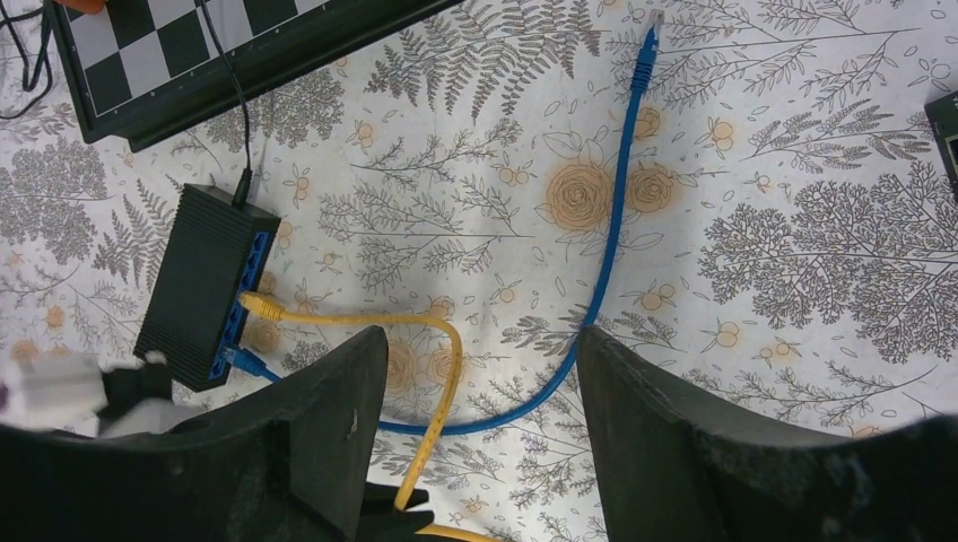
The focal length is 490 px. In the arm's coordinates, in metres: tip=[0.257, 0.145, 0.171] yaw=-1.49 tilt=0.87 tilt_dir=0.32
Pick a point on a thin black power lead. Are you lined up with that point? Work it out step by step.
Thin black power lead: at (241, 194)
Spot straight below the gripper: (555, 294)
Offset right in the image ~ -0.218 m
Offset up in the image ~ 0.069 m
Image right, in the arm's axes = (cos(yaw), sin(yaw)) = (cos(-1.49), sin(-1.49)) = (0.081, -0.997)
Image up, in the arm's axes = (-sin(yaw), cos(yaw)) = (0.997, 0.081)
Move = offset right * image right + offset up * image up = -0.218 * (0.081, -0.997) + 0.069 * (0.997, 0.081) = (0.051, 0.223) m
Goal = tip + move = (0.257, 0.145) + (0.051, 0.223) = (0.308, 0.368) m
Distance to move = sqrt(0.051**2 + 0.223**2) = 0.229 m
Lined up (within 0.02 m)? 0.229 >= 0.02, so no
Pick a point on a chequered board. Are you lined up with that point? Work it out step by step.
Chequered board: at (141, 42)
Spot straight below the gripper: (555, 294)
Offset right in the image ~ -0.280 m
Offset up in the image ~ 0.174 m
Image right, in the arm's axes = (cos(yaw), sin(yaw)) = (cos(-1.49), sin(-1.49)) = (0.081, -0.997)
Image up, in the arm's axes = (-sin(yaw), cos(yaw)) = (0.997, 0.081)
Move = offset right * image right + offset up * image up = -0.280 * (0.081, -0.997) + 0.174 * (0.997, 0.081) = (0.151, 0.293) m
Goal = tip + move = (0.257, 0.145) + (0.151, 0.293) = (0.408, 0.438) m
Distance to move = sqrt(0.151**2 + 0.293**2) = 0.330 m
Lined up (within 0.02 m)? 0.330 >= 0.02, so no
